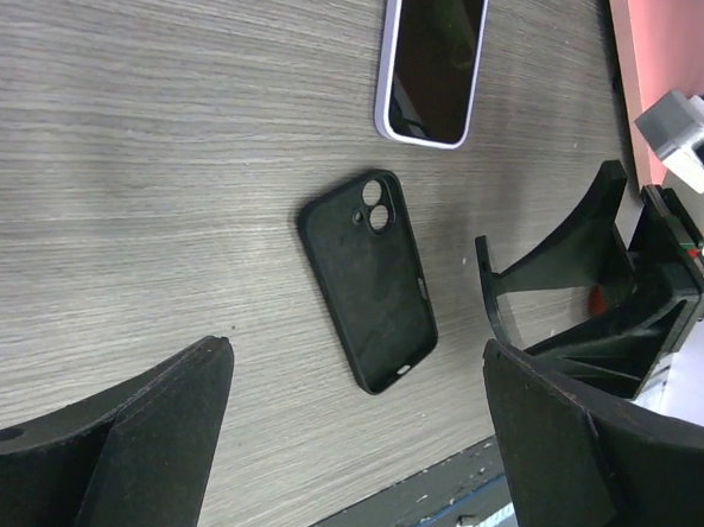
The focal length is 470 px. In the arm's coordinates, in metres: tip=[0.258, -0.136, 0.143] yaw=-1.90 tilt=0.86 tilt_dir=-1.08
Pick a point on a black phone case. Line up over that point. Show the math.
Black phone case: pixel (369, 275)
Spot straight below the gripper: (205, 266)
Offset right in the image ~ 0.109 m
Offset up in the image ~ -0.022 m
Image right, in the arm's axes = (cos(yaw), sin(yaw)) = (cos(-1.90), sin(-1.90)) = (-0.323, -0.946)
Image up, in the arm's axes = (-sin(yaw), cos(yaw)) = (0.946, -0.323)
Move = offset right * image right + offset up * image up = 0.109 * (-0.323, -0.946) + (-0.022) * (0.946, -0.323) = (-0.056, -0.096) m
Goal = tip + move = (0.258, -0.136) + (-0.056, -0.096) = (0.202, -0.232) m
Distance to move = sqrt((-0.056)**2 + (-0.096)**2) = 0.111 m
Already lined up (within 0.02 m)? 0.111 >= 0.02, so no
